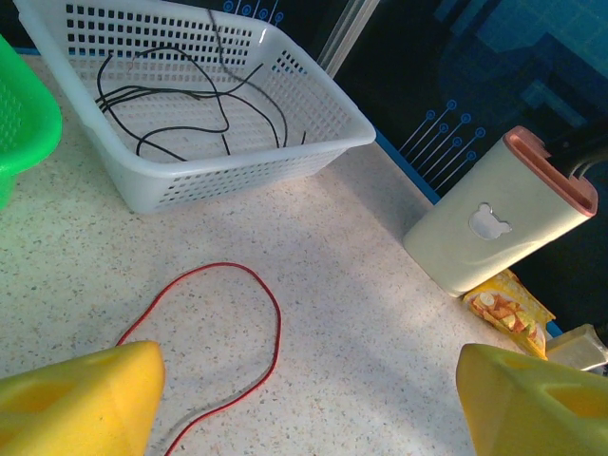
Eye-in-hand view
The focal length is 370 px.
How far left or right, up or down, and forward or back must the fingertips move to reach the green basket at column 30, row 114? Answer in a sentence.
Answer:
Expressed in the hand's own frame, the displacement to the green basket is 21.1cm to the left, 2.3cm up and 21.3cm forward.
